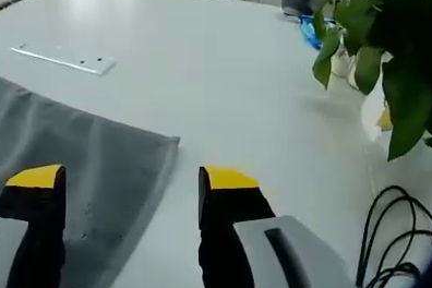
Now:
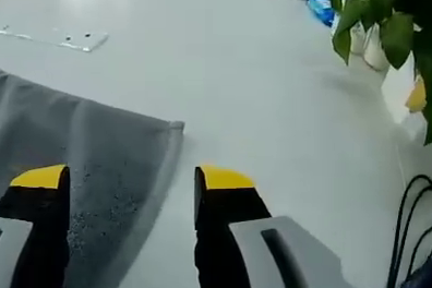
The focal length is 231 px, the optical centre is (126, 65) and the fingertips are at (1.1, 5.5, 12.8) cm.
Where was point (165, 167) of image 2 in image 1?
[162, 174]
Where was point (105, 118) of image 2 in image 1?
[116, 133]
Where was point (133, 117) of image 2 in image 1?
[139, 132]
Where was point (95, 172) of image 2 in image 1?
[105, 180]
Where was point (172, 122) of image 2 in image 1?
[170, 137]
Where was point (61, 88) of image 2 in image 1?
[79, 107]
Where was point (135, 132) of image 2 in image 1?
[140, 145]
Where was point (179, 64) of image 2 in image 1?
[178, 88]
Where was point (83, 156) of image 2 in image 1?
[97, 166]
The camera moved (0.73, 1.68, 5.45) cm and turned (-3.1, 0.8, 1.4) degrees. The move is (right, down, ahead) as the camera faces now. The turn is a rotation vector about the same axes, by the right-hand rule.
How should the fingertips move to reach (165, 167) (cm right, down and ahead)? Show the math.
Same point in image 1: (162, 174)
Lens distortion: too large to triangulate
Depth by eye ≈ 17.4 cm
Right of the camera ≈ 3.2 cm
Down from the camera ≈ 8.4 cm
From the fingertips = (right, down, depth) - fingertips = (3.2, 8.4, 17.4) - (1.1, 5.5, 12.8) = (2.1, 2.9, 4.6) cm
Between the fingers? no
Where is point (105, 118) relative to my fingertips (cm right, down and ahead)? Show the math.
Same point in image 1: (116, 133)
Lens distortion: small
With the camera's turn undone = (116, 133) rotated by (3.1, -0.8, -1.4) degrees = (114, 120)
Shift in x = 114 - 105 = 9 px, too small to triangulate
Depth by eye ≈ 22.6 cm
Right of the camera = (x - centre x) · depth / focal length = (105 - 126) · 22.6 / 231 = -2.1 cm
Down from the camera = (y - centre y) · depth / focal length = (118 - 65) · 22.6 / 231 = 5.2 cm
From the fingertips = (right, down, depth) - fingertips = (-2.1, 5.2, 22.6) - (1.1, 5.5, 12.8) = (-3.2, -0.3, 9.8) cm
Between the fingers? no
